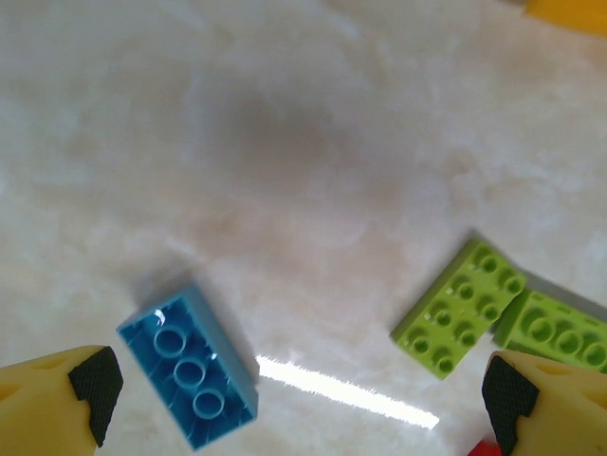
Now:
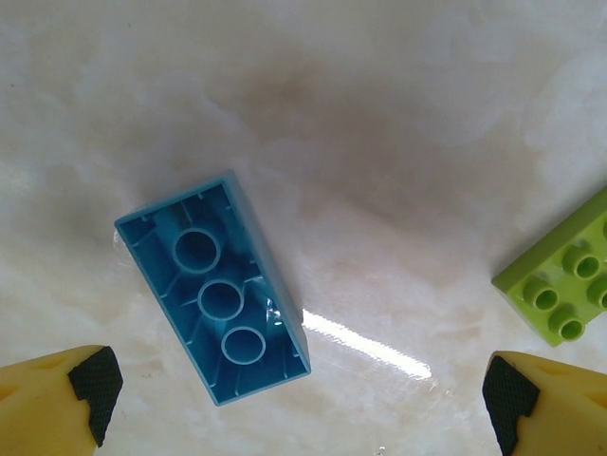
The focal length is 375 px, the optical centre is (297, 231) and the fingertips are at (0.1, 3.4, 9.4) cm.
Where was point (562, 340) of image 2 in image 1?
[442, 374]
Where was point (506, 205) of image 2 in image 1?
[388, 282]
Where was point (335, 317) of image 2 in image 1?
[280, 375]
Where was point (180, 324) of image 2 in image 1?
[164, 393]
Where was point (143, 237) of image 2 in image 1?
[135, 336]
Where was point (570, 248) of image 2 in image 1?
[434, 305]
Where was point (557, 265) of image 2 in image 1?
[427, 318]
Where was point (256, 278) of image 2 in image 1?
[212, 356]
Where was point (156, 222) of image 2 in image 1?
[143, 324]
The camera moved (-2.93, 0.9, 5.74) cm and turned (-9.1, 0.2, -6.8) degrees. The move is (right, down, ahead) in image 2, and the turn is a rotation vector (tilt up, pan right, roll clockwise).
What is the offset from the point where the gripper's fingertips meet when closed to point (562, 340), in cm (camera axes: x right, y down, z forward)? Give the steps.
Match in image 1: (442, 374)
Lens distortion: small
Corrected for the turn = (442, 374) rotated by (9.1, -0.2, 6.8) degrees = (420, 324)
Parallax in x = 420 - 562 = -142 px
Pixels from centre = 420 - 297 = 123 px
Depth = (focal length · move right - pixels from centre · move ahead) / parallax = (375 · (-2.93) - 123 · 5.74) / (-142) = (-1098.75 - 706.02) / (-142) = -1804.77 / (-142) = 12.7 cm
Right of the camera ≈ 9.1 cm
Down from the camera ≈ 3.8 cm
From the fingertips = (right, down, depth) - fingertips = (9.1, 3.8, 12.7) - (0.1, 3.4, 9.4) = (9.0, 0.4, 3.3) cm
Between the fingers? no
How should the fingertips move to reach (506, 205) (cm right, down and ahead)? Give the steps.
Match in image 1: (388, 282)
Lens distortion: small
Corrected for the turn = (388, 282) rotated by (9.1, -0.2, 6.8) degrees = (383, 232)
Parallax in x = 383 - 506 = -123 px
Pixels from centre = 383 - 297 = 86 px
Depth = (focal length · move right - pixels from centre · move ahead) / parallax = (375 · (-2.93) - 86 · 5.74) / (-123) = (-1098.75 - 493.64) / (-123) = -1592.39 / (-123) = 12.9 cm
Right of the camera = (x - centre x) · depth / focal length = (506 - 297) · 12.9 / 375 = 7.2 cm
Down from the camera = (y - centre y) · depth / focal length = (205 - 231) · 12.9 / 375 = -0.9 cm
From the fingertips = (right, down, depth) - fingertips = (7.2, -0.9, 12.9) - (0.1, 3.4, 9.4) = (7.1, -4.3, 3.5) cm
Between the fingers? no
